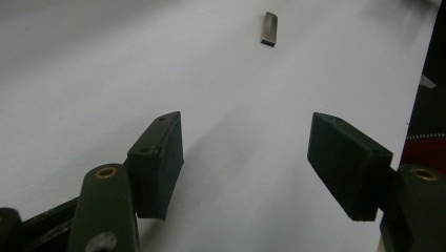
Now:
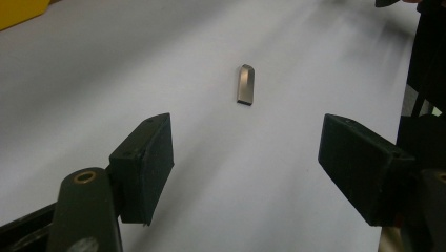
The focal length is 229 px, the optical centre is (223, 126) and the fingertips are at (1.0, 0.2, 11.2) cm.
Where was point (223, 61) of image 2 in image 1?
[248, 8]
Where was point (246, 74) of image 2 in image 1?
[270, 19]
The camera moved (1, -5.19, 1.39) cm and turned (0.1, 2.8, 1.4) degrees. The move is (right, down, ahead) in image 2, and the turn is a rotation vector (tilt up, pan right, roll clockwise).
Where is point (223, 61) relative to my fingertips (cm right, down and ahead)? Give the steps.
Same point in image 1: (248, 8)
Lens distortion: small
Corrected for the turn = (248, 8) rotated by (-0.1, -2.8, -1.4) degrees = (234, 9)
Disparity in y = 9 − 61 = -52 px
Pixels from centre = 9 − 126 = -117 px
Depth = (focal length × move down − pixels from centre × move ahead) ÷ disparity = (229 × (-5.19) − (-117) × 1.39) ÷ (-52) = (-1188.51 − (-162.63)) ÷ (-52) = -1025.88 ÷ (-52) = 19.7 cm
Right of the camera = (x − centre x) × depth ÷ focal length = (223 − 223) × 19.7 ÷ 229 = 0.0 cm
Down from the camera = (y − centre y) × depth ÷ focal length = (61 − 126) × 19.7 ÷ 229 = -5.6 cm
Offset = (right, down, depth) − fingertips = (0.0, -5.6, 19.7) − (1.0, 0.2, 11.2) = (-1.0, -5.8, 8.5) cm
Between the fingers? no
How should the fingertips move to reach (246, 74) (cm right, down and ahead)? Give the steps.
Same point in image 1: (270, 19)
Lens distortion: small
Corrected for the turn = (270, 19) rotated by (-0.1, -2.8, -1.4) degrees = (256, 19)
Disparity in y = 19 − 74 = -55 px
Pixels from centre = 19 − 126 = -107 px
Depth = (focal length × move down − pixels from centre × move ahead) ÷ disparity = (229 × (-5.19) − (-107) × 1.39) ÷ (-55) = (-1188.51 − (-148.73)) ÷ (-55) = -1039.78 ÷ (-55) = 18.9 cm
Right of the camera = (x − centre x) × depth ÷ focal length = (246 − 223) × 18.9 ÷ 229 = 1.9 cm
Down from the camera = (y − centre y) × depth ÷ focal length = (74 − 126) × 18.9 ÷ 229 = -4.3 cm
Offset = (right, down, depth) − fingertips = (1.9, -4.3, 18.9) − (1.0, 0.2, 11.2) = (0.9, -4.5, 7.7) cm
Between the fingers? no
